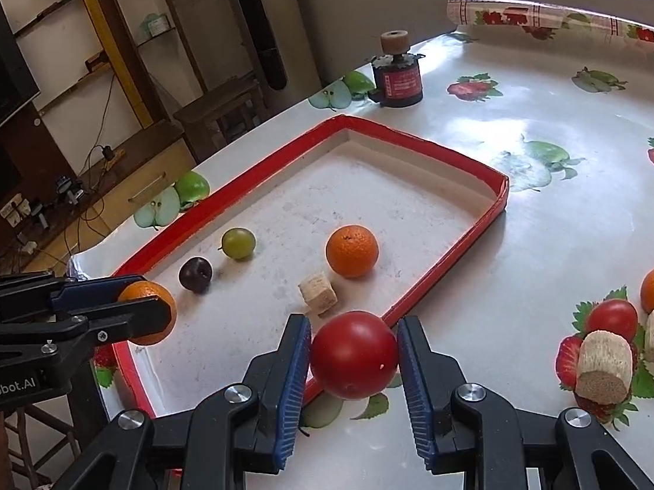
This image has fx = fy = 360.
**Does the width of the small orange at (353, 244) exceed 4 in?**
no

**The small orange at (353, 244) — depth, in inches? Round it.**
9 in

**If you measured from the camera, would the red-rimmed tray or the red tomato at (353, 359) be closer?**
the red tomato

**how far away is the dark purple grape from the camera in this shot
Give it in inches. Round it.**
10 in

